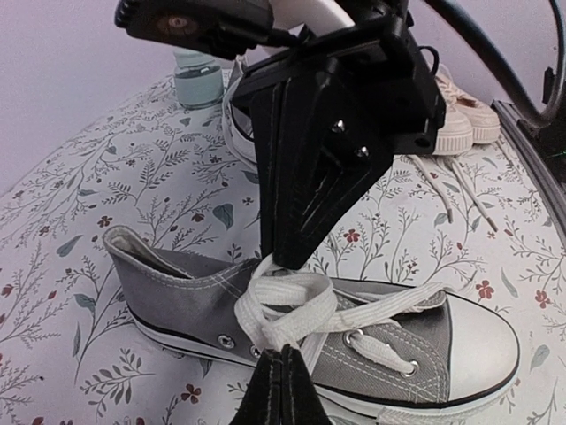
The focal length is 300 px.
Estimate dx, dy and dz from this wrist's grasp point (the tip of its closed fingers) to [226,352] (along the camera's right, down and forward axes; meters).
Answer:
(-0.029, 0.025, 0.053)

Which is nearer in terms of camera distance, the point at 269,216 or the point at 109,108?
the point at 269,216

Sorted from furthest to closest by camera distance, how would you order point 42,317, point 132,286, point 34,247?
point 34,247 > point 42,317 > point 132,286

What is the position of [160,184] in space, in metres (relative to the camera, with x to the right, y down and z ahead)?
(-0.130, -0.026, 0.309)

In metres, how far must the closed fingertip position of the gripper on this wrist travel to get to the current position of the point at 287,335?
0.009

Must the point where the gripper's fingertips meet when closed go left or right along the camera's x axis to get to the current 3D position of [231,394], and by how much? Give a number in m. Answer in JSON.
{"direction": "left", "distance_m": 0.029}

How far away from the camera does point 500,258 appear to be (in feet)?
0.719

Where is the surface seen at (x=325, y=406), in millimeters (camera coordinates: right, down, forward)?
(26, 114, 147)

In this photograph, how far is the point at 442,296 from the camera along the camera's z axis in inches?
5.87

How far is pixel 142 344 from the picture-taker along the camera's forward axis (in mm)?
176

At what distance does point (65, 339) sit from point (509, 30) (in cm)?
83.1

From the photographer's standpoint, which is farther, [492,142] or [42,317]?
[492,142]

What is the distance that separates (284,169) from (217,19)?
6.3cm

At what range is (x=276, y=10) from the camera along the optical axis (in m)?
0.112

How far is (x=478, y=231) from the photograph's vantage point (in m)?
0.245

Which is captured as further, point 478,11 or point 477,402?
point 478,11

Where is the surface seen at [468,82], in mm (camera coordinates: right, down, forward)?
(417, -278, 541)

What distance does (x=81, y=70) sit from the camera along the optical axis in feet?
1.327

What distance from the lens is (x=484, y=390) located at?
108 millimetres

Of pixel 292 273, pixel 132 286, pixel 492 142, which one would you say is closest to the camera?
pixel 292 273

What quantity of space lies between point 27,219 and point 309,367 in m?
0.351

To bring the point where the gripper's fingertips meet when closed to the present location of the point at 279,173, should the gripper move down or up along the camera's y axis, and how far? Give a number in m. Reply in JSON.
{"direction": "up", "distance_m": 0.066}

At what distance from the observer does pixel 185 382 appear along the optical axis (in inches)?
6.22

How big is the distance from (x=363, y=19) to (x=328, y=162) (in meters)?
0.079

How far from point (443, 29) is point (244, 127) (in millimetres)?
496

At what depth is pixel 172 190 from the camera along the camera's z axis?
30.1 centimetres

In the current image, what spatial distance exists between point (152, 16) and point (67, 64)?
1.496ft
